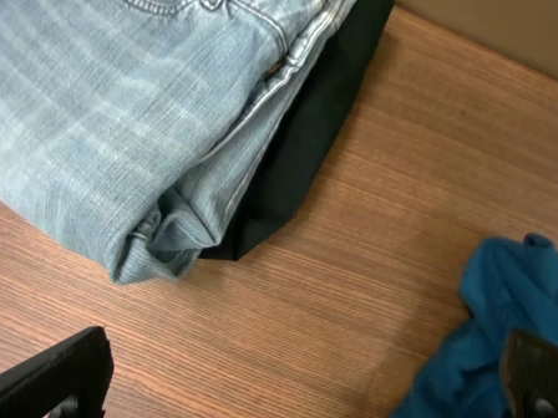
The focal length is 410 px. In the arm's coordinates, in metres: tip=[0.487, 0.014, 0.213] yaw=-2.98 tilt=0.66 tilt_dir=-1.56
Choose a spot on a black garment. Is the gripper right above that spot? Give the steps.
Black garment: at (313, 121)
Going straight down, the gripper lands at: (273, 302)
Offset right in the picture ~ 0.023 m
Offset up in the picture ~ 0.131 m
Picture right, in the arm's axes = (cos(yaw), sin(yaw)) = (cos(-2.98), sin(-2.98)) = (-0.987, -0.161)
Picture up, in the arm's axes = (-sin(yaw), cos(yaw)) = (0.161, -0.987)
Move = offset right * picture right + offset up * picture up = 0.023 * (-0.987, -0.161) + 0.131 * (0.161, -0.987) = (-0.002, -0.133) m
Target = tip + move = (0.487, 0.014) + (-0.002, -0.133) = (0.485, -0.119) m
Length of the move = sqrt((-0.002)**2 + (-0.133)**2) = 0.133 m
Lined up (within 0.02 m)? 0.133 >= 0.02, so no
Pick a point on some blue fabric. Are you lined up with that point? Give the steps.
Blue fabric: at (526, 291)
Going straight down, the gripper lands at: (273, 302)
Offset right in the picture ~ 0.187 m
Offset up in the picture ~ 0.010 m
Picture right, in the arm's axes = (cos(yaw), sin(yaw)) = (cos(-2.98), sin(-2.98)) = (-0.987, -0.161)
Picture up, in the arm's axes = (-sin(yaw), cos(yaw)) = (0.161, -0.987)
Move = offset right * picture right + offset up * picture up = 0.187 * (-0.987, -0.161) + 0.010 * (0.161, -0.987) = (-0.183, -0.040) m
Target = tip + move = (0.487, 0.014) + (-0.183, -0.040) = (0.304, -0.026) m
Length of the move = sqrt((-0.183)**2 + (-0.040)**2) = 0.187 m
Lined up (within 0.02 m)? 0.187 >= 0.02, so no
